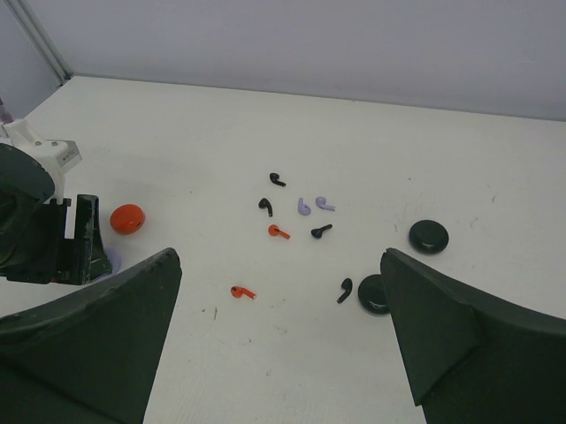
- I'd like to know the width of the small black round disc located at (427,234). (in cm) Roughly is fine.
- ~5 centimetres.
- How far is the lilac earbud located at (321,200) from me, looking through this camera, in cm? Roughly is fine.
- ~51 centimetres.
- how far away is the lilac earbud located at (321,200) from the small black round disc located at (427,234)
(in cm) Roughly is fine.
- ~15 centimetres.
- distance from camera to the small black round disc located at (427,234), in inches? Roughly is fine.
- ~17 inches.
